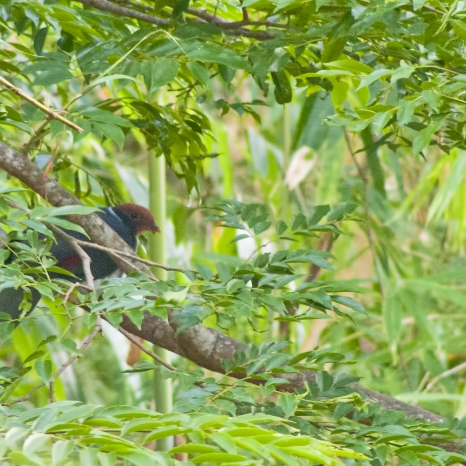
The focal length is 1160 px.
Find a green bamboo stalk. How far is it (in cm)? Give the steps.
Pixel: (161, 274)
Opposite edges: (156, 157), (164, 448)
Size in pixels = sqrt((164 - 156)^2 + (448 - 157)^2) = 291 px
True size: about 56.5 cm
Depth = focal length * true size / size in pixels = 1160 * 56.5 / 291 = 225.2 cm
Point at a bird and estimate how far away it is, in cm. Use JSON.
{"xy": [72, 261], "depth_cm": 209.2}
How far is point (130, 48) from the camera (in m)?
1.67
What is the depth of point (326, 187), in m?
2.83
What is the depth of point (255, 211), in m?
1.75
